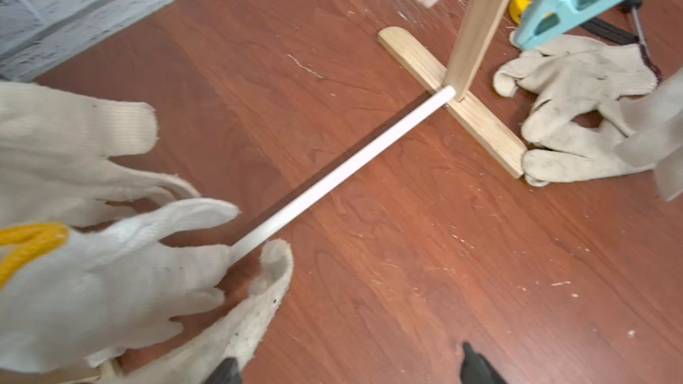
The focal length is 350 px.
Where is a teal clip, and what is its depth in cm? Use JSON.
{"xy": [561, 9], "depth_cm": 14.9}
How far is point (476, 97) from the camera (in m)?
0.395
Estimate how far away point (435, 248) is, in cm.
34.8
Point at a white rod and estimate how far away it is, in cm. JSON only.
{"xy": [265, 230], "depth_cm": 33.0}
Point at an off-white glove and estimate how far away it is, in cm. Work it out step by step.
Position in the image: (578, 73)
Opposite edges: (504, 96), (654, 73)
Span in pixels = sqrt((654 - 504)^2 + (96 - 73)^2) = 152 px
Actual span: about 18.3 cm
Distance from the camera = focal length * actual span / span in pixels = 350 * 18.3 / 152 = 42.1 cm
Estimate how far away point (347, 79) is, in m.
0.413
